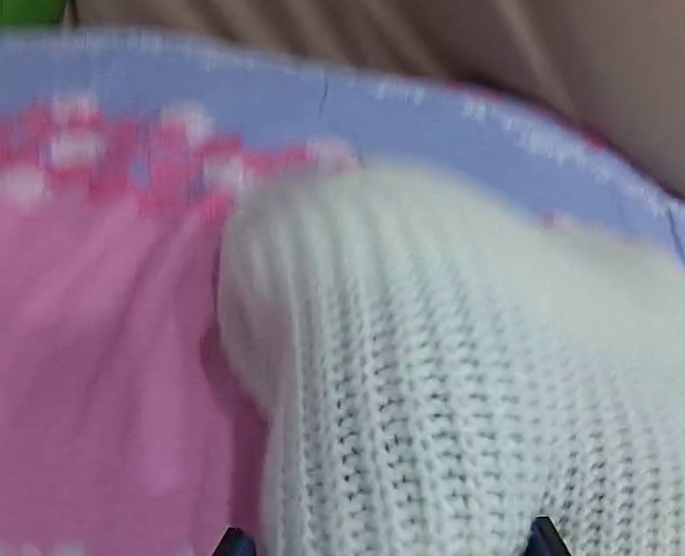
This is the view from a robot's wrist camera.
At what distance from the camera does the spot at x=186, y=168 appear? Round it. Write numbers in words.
Twenty-nine centimetres.
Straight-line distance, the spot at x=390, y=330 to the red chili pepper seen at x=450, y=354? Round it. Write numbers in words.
No red chili pepper in this image.
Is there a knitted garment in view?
Yes.
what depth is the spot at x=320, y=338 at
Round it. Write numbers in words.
Thirteen centimetres.
